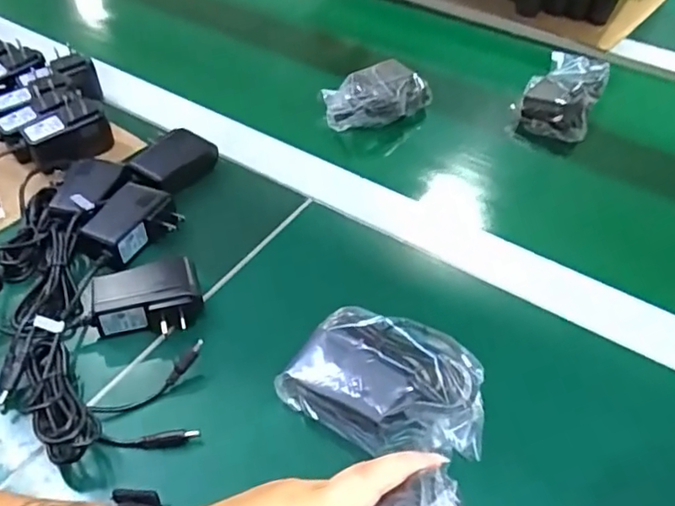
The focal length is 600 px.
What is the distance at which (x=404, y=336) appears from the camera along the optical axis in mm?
376

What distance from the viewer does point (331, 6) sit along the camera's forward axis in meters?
0.976

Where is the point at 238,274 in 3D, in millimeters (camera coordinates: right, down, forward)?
(-78, 17, 473)

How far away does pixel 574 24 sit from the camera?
0.779 meters

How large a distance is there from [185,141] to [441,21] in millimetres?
483

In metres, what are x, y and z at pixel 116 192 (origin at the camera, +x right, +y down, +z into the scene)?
(-0.179, -0.049, 0.481)

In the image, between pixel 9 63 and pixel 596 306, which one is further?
pixel 9 63

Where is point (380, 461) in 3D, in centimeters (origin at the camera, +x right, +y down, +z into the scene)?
(2.0, 9.8, 28.2)

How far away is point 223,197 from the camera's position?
0.538 meters

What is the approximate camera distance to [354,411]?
0.358 metres

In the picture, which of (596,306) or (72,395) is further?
(596,306)

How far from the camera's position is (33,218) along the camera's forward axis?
47.6 cm

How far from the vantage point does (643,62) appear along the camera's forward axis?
2.438ft

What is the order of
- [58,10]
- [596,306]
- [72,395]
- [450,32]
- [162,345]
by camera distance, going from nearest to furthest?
[72,395]
[162,345]
[596,306]
[450,32]
[58,10]

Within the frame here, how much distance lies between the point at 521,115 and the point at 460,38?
252 mm

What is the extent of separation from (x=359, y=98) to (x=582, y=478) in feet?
1.307

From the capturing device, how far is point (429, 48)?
2.858ft

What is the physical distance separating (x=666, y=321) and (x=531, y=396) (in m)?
0.125

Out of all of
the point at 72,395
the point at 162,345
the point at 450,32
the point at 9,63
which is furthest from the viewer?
the point at 450,32

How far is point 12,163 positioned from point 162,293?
237mm

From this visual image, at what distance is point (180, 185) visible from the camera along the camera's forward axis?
523mm

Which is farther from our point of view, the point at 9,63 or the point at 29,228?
the point at 9,63

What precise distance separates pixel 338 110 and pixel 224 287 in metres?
0.252
